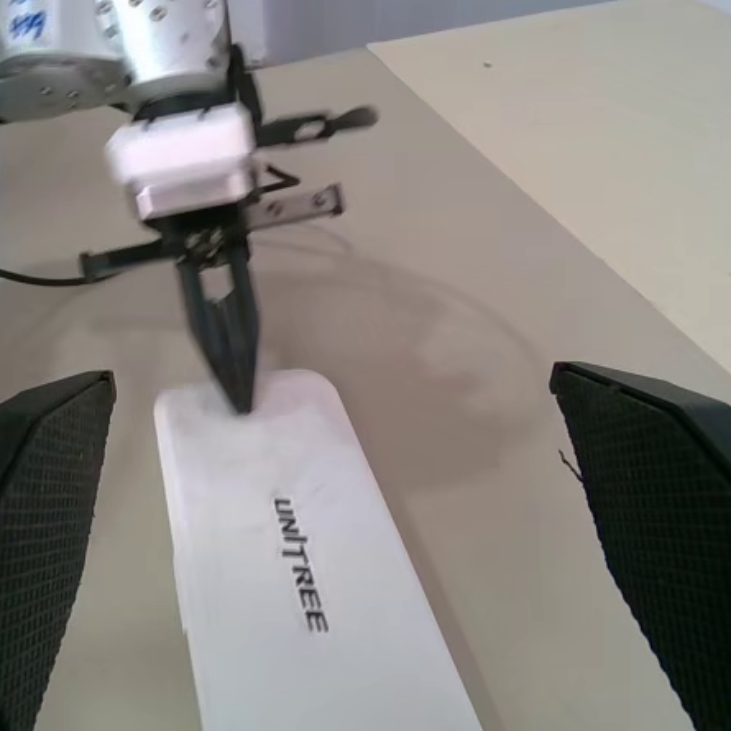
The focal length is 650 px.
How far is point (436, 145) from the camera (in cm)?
52.6
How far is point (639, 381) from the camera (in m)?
0.086
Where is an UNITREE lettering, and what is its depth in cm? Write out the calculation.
Position in the image: (294, 542)
Opposite edges: (283, 498), (315, 631)
Span in the image = sqrt((315 - 283)^2 + (631 - 498)^2) = 137 px
True span: about 6.0 cm
Depth = focal length * true span / span in the image = 650 * 6.0 / 137 = 28.5 cm
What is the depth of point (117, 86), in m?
0.288
